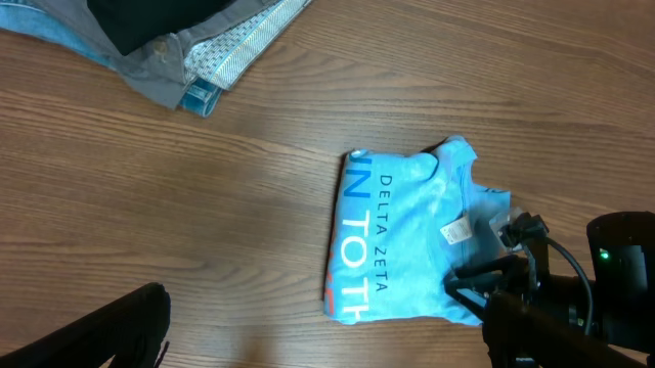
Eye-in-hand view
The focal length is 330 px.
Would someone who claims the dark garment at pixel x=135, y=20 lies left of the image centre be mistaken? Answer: no
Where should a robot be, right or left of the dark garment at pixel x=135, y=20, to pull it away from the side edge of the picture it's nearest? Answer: right
